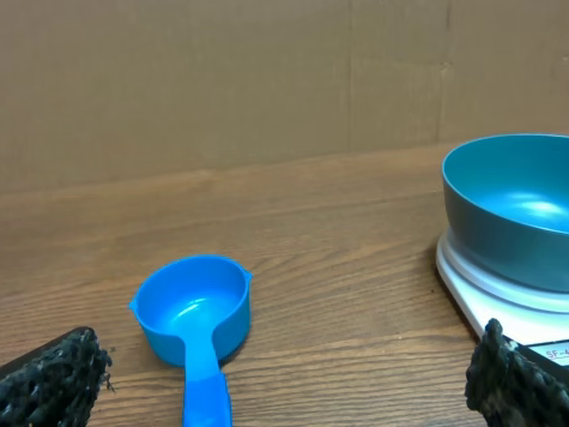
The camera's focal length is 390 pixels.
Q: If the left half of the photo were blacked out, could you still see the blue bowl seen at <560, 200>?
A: Yes.
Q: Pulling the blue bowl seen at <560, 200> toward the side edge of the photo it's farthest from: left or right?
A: Left.
